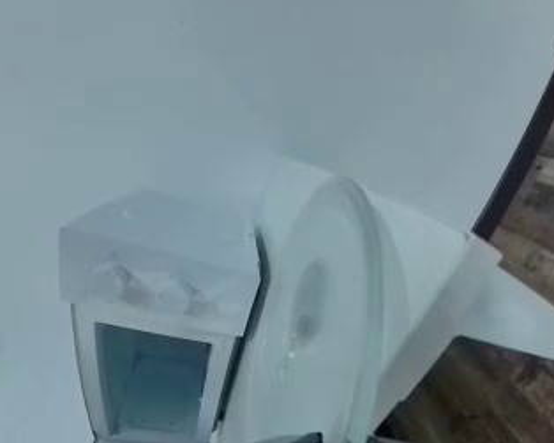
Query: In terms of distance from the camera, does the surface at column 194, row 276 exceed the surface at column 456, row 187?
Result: no
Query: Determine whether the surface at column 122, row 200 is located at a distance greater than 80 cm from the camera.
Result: no
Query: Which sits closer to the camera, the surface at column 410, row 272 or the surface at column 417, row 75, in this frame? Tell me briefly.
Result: The surface at column 410, row 272 is nearer.
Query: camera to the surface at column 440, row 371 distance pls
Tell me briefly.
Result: 72.0 cm, roughly.
